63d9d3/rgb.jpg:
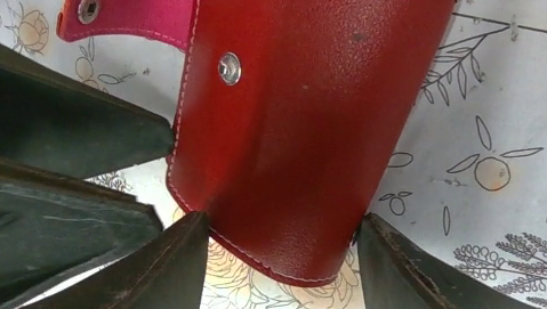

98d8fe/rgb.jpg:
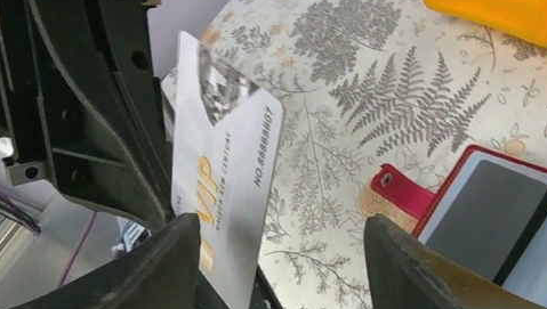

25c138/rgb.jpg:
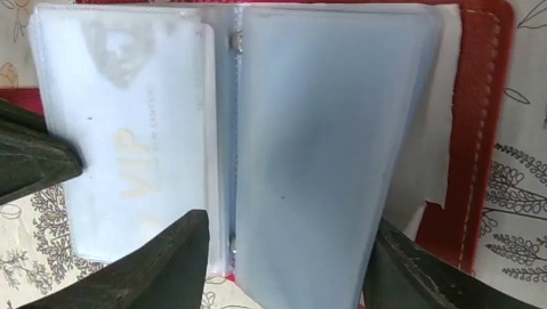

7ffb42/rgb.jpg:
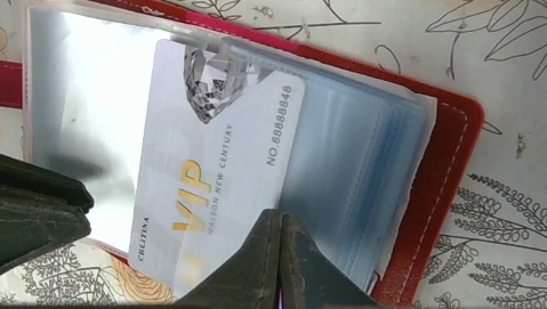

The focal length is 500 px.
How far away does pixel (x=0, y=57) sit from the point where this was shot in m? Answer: Approximately 0.234 metres.
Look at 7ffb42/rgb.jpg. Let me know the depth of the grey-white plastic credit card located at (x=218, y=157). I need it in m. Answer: The depth is 0.159 metres.
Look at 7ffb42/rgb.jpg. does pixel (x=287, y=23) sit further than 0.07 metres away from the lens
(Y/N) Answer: Y
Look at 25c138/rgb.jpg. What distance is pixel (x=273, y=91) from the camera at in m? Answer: Roughly 0.149 metres from the viewpoint.
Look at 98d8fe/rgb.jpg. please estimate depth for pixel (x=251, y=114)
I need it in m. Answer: The camera is 0.140 metres from pixel (x=251, y=114).
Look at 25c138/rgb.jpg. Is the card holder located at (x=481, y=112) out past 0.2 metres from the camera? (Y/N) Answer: N
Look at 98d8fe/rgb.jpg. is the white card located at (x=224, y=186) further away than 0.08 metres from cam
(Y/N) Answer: Y
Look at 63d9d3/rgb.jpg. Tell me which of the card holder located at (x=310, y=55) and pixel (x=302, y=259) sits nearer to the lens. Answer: The card holder located at (x=310, y=55) sits closer.
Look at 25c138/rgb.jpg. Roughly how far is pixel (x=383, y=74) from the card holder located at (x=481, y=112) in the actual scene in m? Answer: It comes to 0.032 metres.
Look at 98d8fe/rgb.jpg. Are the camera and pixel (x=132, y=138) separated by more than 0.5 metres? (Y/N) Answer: N
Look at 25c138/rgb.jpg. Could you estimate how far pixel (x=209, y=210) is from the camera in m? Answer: Roughly 0.170 metres.
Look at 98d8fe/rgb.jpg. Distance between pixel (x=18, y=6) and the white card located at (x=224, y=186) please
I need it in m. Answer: I get 0.131 metres.
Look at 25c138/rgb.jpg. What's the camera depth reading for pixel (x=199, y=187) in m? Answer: 0.169 metres or so.
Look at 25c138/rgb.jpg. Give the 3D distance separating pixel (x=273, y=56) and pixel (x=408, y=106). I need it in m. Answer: Best guess: 0.046 metres.
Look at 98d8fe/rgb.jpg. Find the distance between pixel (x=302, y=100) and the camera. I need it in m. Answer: About 0.491 metres from the camera.
